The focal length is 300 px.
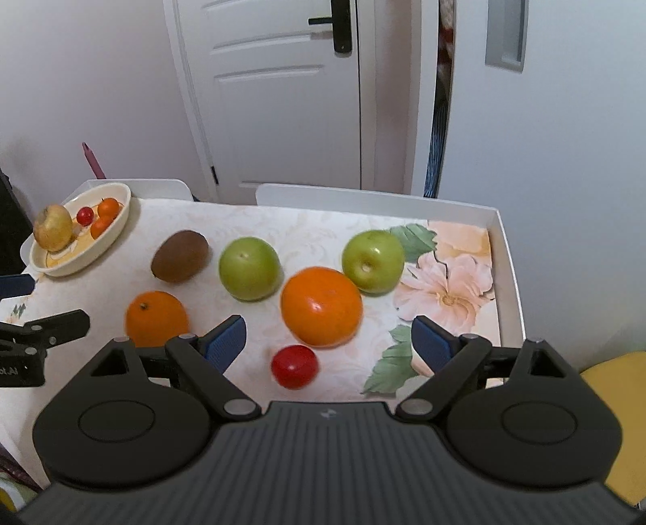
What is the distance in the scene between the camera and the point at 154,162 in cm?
110.9

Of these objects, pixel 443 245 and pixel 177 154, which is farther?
pixel 177 154

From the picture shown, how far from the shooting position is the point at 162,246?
0.911 ft

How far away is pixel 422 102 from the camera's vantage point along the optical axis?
0.295m

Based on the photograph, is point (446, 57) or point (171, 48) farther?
point (171, 48)

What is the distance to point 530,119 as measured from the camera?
10.42 inches

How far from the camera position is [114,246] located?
33.3cm

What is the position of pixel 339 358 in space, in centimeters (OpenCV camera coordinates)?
(0.9, 8.3, 21.8)

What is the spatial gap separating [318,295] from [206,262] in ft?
0.510

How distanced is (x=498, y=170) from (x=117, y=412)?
39.8 centimetres

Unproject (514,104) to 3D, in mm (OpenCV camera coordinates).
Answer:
(209, -160, 260)

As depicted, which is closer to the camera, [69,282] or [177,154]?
[69,282]

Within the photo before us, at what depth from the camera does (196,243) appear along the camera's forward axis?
28.2 cm

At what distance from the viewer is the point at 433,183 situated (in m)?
0.370

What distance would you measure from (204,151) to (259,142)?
0.323 meters

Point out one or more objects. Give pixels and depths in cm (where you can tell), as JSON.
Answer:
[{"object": "yellowish apple", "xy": [53, 227]}, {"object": "cherry tomato", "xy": [294, 366], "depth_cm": 19.0}, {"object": "big orange", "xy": [321, 306], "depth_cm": 20.3}, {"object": "cream bowl", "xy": [117, 232], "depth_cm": 32.9}, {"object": "kiwi", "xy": [180, 255], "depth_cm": 27.0}]

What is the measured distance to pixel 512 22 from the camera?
0.198 m

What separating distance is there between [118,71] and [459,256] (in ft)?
4.057
